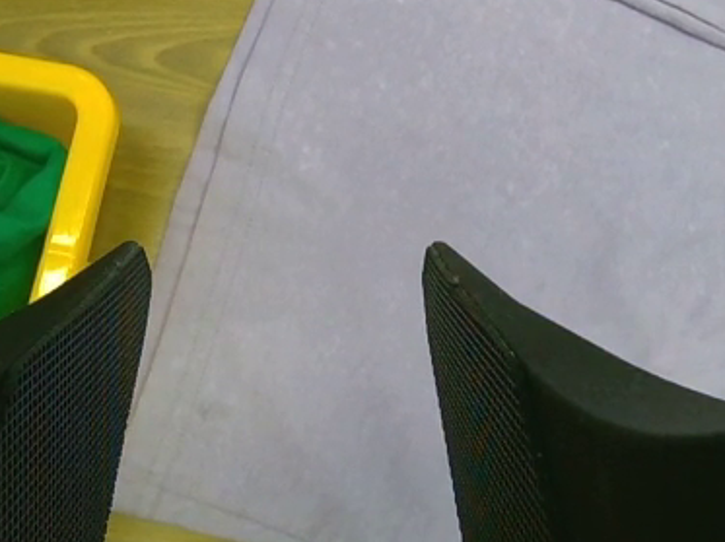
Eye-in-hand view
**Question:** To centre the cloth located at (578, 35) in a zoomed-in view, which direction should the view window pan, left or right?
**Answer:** right

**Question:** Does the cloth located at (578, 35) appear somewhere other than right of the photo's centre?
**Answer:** no

